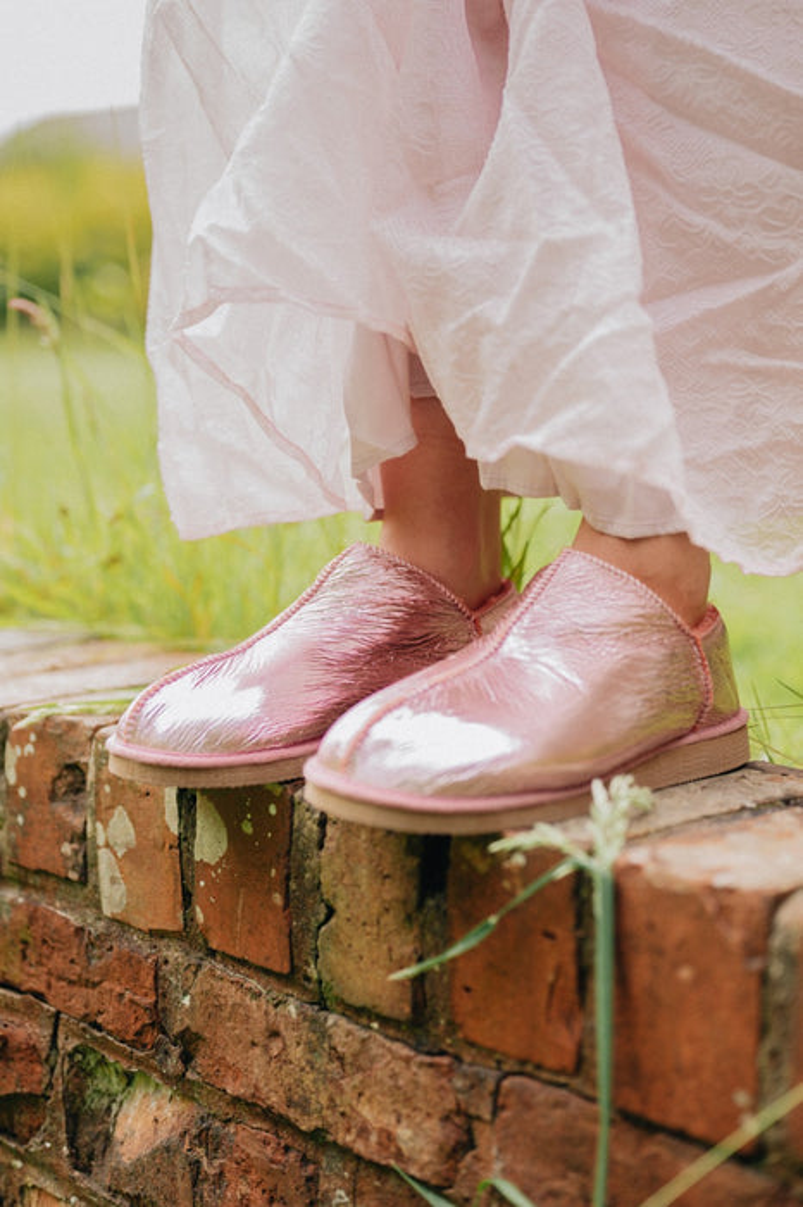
Taking its longest dimension, the grass blade at <485, 925> measures about 4.2 inches.
Side to side, the width of the grass blade at <485, 925> is about 0.3 inches.
Of the red brick at <316, 1068> and the grass blade at <485, 925>, the one farther from the camera is the red brick.
Measured along its longest side, the larger of the pair of pink slippers and the red brick at <316, 1068> is the pair of pink slippers.
The z-distance from the camera to the pair of pink slippers is 37.8 inches.
